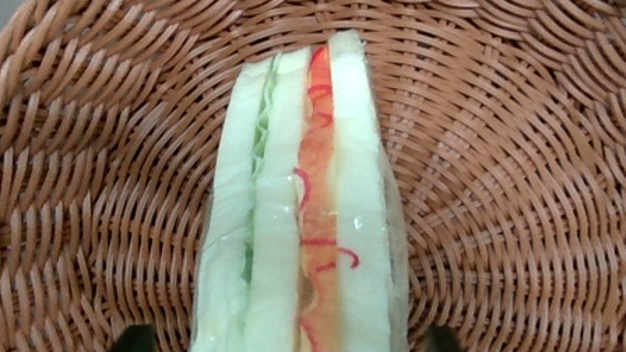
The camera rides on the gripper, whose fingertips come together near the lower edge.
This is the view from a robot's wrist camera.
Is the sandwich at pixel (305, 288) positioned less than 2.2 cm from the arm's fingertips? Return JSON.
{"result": false}
